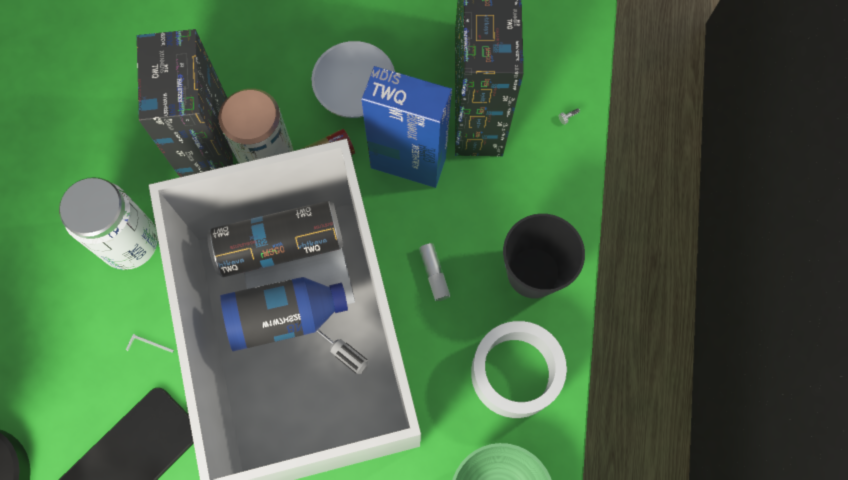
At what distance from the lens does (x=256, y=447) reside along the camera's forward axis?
937 millimetres

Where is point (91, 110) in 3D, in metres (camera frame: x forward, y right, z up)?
(1.056, -0.409, 0.159)

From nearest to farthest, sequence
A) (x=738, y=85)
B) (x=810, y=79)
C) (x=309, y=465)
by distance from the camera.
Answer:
(x=309, y=465)
(x=810, y=79)
(x=738, y=85)

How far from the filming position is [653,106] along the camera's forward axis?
70.73 inches

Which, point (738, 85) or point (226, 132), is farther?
point (738, 85)

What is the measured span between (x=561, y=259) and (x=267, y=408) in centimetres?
37.0

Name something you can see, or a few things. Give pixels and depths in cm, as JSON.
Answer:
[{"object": "cup", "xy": [542, 255], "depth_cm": 100.3}, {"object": "can", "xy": [274, 239], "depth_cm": 87.7}]

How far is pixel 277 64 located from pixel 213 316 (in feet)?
1.074

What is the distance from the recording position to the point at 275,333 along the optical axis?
0.857m

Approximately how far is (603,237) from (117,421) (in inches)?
41.47

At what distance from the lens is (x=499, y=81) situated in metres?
0.858

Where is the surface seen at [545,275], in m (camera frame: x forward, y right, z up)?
(0.996, 0.141, -0.041)

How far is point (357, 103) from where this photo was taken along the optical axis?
3.471 ft

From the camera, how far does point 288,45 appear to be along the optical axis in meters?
1.085

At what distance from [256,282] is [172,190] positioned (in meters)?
0.130

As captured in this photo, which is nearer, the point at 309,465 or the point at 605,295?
the point at 309,465

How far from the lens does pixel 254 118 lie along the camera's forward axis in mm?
922

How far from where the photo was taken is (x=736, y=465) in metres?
1.347
